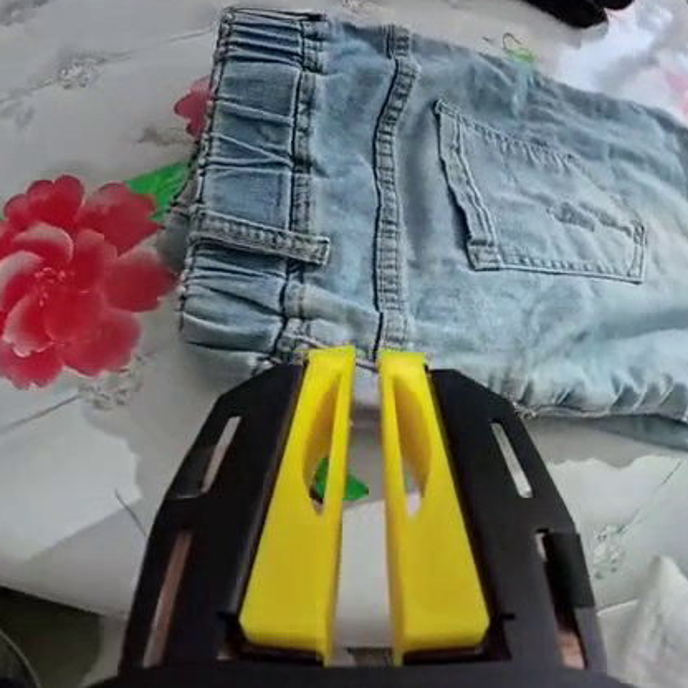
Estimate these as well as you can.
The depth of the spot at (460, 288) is 22.4 centimeters.
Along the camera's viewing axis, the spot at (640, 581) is 23.0 centimeters out.
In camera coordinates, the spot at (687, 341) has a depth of 28.1 centimeters.
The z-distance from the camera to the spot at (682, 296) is 28.1 centimeters.
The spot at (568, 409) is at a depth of 23.5 centimeters.
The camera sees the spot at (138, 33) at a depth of 27.4 centimeters.
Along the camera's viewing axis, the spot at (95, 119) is 24.7 centimeters out.
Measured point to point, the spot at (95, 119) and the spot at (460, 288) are 24.1 centimeters apart.
